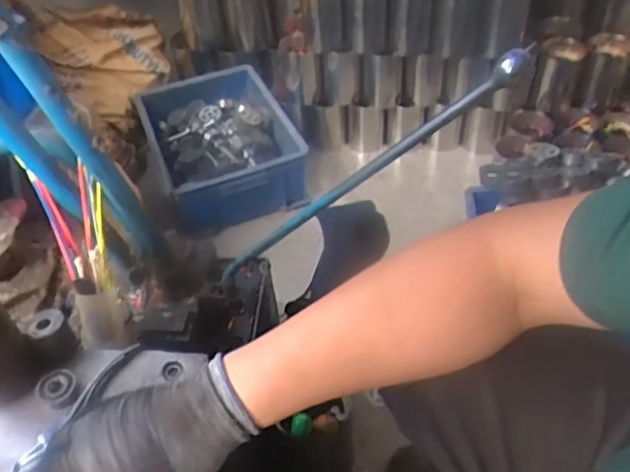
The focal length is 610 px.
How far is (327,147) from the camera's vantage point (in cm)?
136.2

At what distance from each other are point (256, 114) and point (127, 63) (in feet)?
1.005

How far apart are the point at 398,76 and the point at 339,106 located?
142 mm

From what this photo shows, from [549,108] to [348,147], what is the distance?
425 mm

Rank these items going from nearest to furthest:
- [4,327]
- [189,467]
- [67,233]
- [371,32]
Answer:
[189,467] → [4,327] → [67,233] → [371,32]

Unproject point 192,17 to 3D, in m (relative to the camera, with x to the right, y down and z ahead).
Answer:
(-0.285, -0.510, 1.420)

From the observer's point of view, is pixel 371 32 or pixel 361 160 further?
pixel 361 160

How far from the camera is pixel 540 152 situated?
1001mm

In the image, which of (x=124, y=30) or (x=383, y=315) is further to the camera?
(x=124, y=30)

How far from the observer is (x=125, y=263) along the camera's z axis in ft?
2.328

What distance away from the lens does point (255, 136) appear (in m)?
1.283

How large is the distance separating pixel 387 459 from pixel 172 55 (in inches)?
39.55

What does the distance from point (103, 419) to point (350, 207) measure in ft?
1.468

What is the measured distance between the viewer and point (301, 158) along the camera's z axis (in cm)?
121.2

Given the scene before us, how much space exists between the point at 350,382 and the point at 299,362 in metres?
0.042

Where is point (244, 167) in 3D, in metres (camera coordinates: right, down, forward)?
(-0.152, -0.148, 1.309)

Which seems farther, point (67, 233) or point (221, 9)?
point (221, 9)

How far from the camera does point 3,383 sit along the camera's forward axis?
53.8cm

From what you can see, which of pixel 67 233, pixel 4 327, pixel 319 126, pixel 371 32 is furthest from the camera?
pixel 319 126

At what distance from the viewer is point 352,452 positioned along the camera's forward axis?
858 millimetres

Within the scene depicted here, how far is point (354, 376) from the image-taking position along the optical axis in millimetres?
455

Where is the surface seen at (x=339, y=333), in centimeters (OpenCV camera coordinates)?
(1.8, 7.2, 45.1)

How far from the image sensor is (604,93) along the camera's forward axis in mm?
1277
